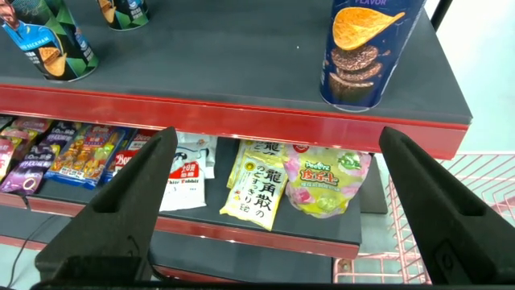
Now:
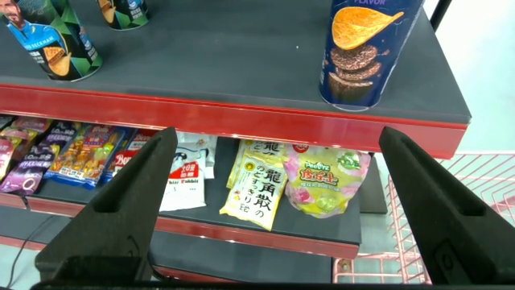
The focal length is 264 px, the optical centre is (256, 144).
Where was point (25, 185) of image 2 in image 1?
[25, 185]
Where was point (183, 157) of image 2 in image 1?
[184, 157]
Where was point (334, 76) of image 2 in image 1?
[334, 77]
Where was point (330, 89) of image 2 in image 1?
[330, 90]
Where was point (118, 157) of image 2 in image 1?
[118, 157]
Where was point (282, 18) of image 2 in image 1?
[283, 18]
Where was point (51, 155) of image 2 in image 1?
[51, 155]
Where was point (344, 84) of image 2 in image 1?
[345, 85]
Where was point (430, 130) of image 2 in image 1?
[431, 130]
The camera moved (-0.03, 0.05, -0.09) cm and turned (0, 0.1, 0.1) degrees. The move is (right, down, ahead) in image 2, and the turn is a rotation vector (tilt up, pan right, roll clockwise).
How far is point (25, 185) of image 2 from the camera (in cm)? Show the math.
Same point in image 1: (25, 185)
Lens distortion: small
With the camera's turn undone = (25, 185) rotated by (0, -0.1, -0.1) degrees = (24, 185)
Parallax in x = 24 − 25 = -1 px, too small to triangulate
Depth ≈ 69.0 cm
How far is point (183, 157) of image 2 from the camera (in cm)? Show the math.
Same point in image 1: (184, 157)
Lens distortion: small
With the camera's turn undone = (184, 157) rotated by (0, -0.1, -0.1) degrees = (184, 157)
Parallax in x = 184 − 183 = 1 px, too small to triangulate
Depth ≈ 70.3 cm
